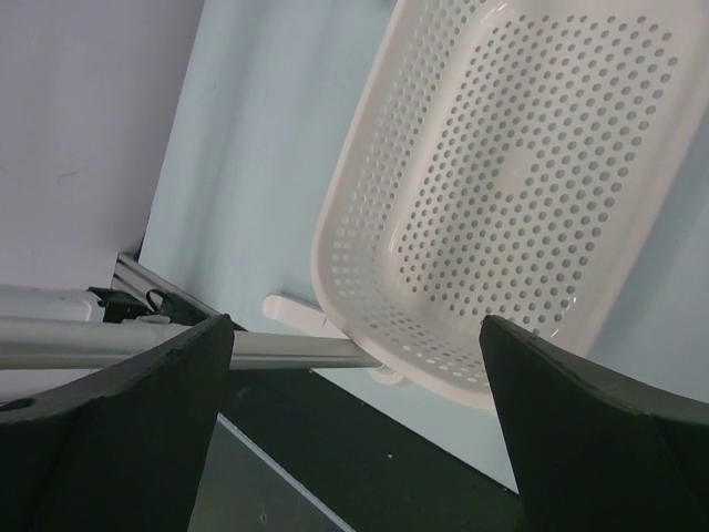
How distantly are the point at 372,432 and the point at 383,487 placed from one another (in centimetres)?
5.2

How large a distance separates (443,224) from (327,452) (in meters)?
0.27

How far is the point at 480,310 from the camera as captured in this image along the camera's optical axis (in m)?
0.38

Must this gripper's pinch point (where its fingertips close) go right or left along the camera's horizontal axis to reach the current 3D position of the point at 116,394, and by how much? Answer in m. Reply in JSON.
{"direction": "left", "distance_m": 0.044}

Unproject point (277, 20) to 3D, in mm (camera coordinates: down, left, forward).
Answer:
(-349, 115, 605)

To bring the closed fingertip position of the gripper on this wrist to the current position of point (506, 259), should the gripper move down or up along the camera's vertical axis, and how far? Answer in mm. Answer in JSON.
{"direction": "up", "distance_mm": 24}

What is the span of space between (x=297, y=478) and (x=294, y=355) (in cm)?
27.1

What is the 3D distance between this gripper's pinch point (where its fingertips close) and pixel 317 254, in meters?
0.24

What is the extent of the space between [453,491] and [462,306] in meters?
0.16

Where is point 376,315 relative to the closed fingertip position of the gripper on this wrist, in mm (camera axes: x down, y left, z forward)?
(25, -16, 239)

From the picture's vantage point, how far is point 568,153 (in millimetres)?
346

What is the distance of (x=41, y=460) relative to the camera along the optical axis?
6.1 centimetres

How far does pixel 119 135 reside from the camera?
768 mm

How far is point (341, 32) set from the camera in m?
0.52

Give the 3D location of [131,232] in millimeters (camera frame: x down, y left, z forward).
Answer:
(-71, 443, 835)

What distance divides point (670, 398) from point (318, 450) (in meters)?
0.45

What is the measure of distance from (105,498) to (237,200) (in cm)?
57.4

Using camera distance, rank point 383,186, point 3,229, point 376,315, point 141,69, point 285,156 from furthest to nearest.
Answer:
point 141,69 → point 3,229 → point 285,156 → point 383,186 → point 376,315

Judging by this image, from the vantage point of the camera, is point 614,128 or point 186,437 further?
point 614,128

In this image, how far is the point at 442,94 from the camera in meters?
0.42

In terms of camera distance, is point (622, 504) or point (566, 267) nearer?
point (622, 504)

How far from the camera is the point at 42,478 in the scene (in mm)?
61

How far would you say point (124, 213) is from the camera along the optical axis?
2.674 ft

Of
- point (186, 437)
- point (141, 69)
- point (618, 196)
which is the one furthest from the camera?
point (141, 69)

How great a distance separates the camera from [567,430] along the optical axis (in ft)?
0.28

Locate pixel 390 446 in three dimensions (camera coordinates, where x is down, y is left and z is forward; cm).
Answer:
(17.4, -3.1, 42.4)

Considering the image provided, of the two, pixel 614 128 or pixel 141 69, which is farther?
pixel 141 69
